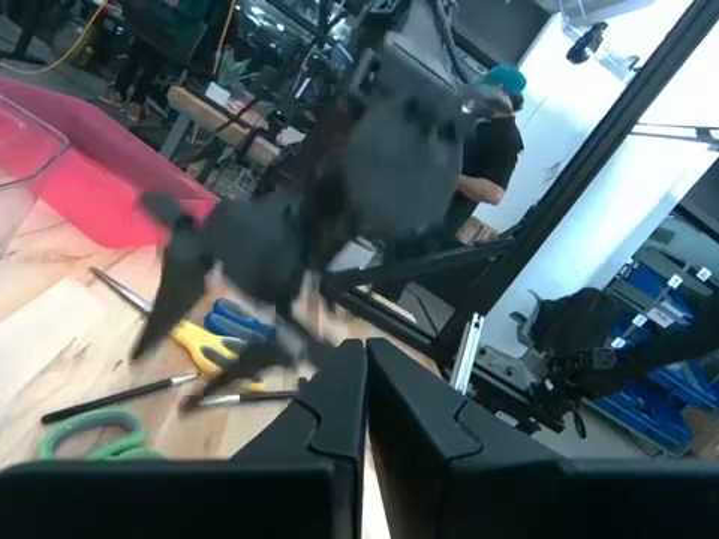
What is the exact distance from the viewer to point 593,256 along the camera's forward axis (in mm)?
3729

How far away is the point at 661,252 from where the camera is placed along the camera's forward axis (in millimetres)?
3846

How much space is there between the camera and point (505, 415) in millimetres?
870

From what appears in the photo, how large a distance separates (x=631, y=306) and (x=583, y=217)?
2.746 ft

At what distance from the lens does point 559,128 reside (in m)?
3.748

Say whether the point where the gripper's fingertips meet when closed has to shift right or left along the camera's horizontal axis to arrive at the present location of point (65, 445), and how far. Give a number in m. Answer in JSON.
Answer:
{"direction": "left", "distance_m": 0.174}

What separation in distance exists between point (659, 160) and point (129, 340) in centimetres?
402.6

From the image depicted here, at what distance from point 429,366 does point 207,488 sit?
78.0 centimetres

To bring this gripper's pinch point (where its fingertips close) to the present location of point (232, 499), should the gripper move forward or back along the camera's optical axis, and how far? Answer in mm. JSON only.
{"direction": "back", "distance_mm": 75}

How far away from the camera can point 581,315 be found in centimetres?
353.6

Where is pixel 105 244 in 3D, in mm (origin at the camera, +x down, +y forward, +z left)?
(-26, 492, 267)

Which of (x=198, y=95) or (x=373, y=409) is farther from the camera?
(x=198, y=95)

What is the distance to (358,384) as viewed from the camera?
0.080 m

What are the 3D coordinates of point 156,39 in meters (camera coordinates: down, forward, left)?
(-1.717, 3.520, 1.517)

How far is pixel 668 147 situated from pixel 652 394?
7.312ft

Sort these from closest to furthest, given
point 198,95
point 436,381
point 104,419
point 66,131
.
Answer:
point 436,381 < point 104,419 < point 66,131 < point 198,95

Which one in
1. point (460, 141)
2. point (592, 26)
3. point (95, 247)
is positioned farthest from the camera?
point (592, 26)

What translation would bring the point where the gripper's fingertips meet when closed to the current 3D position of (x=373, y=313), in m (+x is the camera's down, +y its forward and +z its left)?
(0.053, 0.693, -0.019)

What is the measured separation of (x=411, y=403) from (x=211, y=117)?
1.923 m

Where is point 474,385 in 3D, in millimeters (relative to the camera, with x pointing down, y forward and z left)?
(203, 860, -198)

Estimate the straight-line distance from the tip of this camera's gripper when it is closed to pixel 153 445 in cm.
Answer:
26.3

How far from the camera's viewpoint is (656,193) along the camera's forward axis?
361.2cm

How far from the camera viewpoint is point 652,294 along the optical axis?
388.0 centimetres

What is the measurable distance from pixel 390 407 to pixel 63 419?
0.929 ft

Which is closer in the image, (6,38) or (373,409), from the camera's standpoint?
(373,409)

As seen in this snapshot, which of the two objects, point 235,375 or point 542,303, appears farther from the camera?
point 542,303

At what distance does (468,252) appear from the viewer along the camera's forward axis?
0.783 meters
